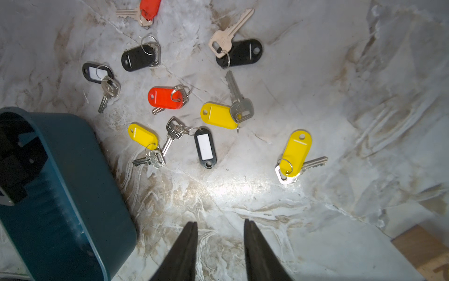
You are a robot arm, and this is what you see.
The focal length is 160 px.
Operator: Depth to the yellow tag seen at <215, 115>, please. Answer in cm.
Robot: Around 18.2 cm
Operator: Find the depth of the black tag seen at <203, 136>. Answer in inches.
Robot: Around 7.5 in
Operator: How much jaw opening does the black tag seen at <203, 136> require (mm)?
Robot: Around 22 mm
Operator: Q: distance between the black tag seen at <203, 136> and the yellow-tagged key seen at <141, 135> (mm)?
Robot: Around 89 mm
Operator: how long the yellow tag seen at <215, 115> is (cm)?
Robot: Around 3.9 cm
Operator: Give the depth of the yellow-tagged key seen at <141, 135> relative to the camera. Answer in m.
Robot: Around 0.212 m
